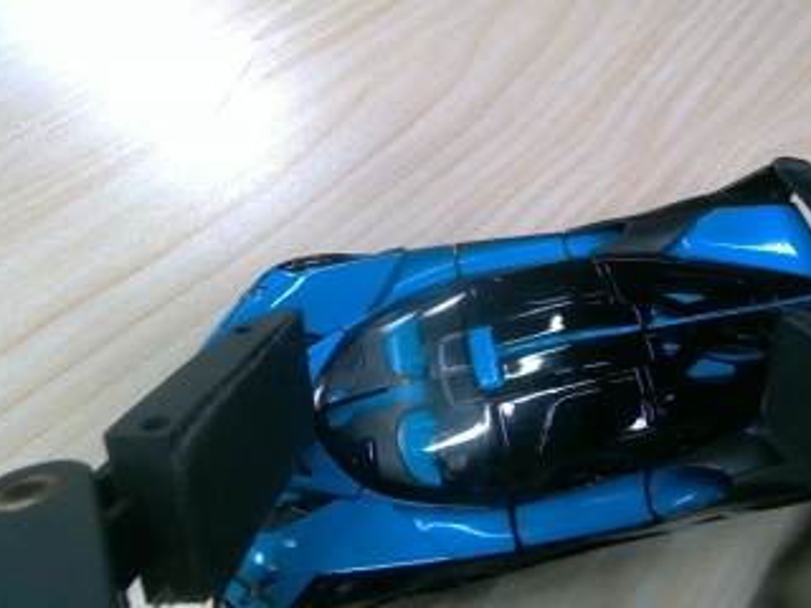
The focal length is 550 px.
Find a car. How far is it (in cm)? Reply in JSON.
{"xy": [538, 366], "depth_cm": 9.4}
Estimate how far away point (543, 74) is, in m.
0.183
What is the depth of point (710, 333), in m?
0.103
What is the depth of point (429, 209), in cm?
15.3
